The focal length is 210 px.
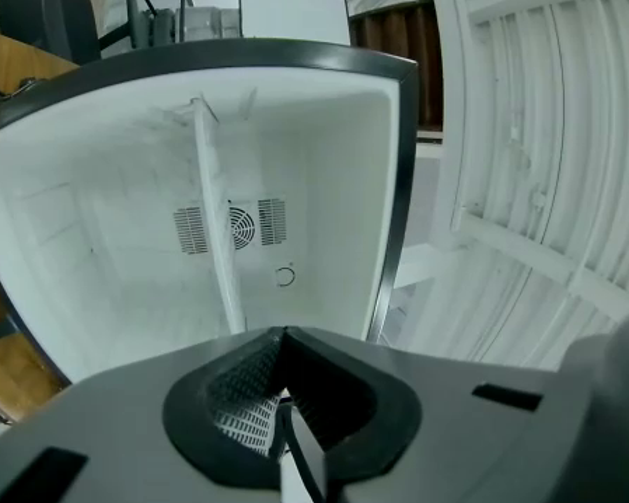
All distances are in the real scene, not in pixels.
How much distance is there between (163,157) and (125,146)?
0.07 m

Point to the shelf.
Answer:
[217,224]

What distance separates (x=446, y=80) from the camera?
1.27 m

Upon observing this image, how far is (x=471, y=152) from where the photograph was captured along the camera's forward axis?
4.521 ft

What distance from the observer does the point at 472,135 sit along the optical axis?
1.31 metres

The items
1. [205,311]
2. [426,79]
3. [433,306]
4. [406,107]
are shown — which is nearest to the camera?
[406,107]

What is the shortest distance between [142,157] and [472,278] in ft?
8.03

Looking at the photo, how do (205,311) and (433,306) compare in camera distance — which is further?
(433,306)

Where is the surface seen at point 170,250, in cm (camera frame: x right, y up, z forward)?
(-25.9, -0.2, 32.9)

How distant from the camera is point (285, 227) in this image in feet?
1.27

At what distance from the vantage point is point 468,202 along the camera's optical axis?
160.5cm

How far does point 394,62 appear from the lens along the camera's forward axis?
4.90 inches

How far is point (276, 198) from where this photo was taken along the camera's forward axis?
0.35 m

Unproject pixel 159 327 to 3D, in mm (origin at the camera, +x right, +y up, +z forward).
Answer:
(-299, -158, 342)

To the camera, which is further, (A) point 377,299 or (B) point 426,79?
(B) point 426,79

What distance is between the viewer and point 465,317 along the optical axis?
6.433 feet

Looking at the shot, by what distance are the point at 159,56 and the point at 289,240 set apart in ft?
1.12

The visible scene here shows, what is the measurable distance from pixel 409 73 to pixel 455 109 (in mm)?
1833
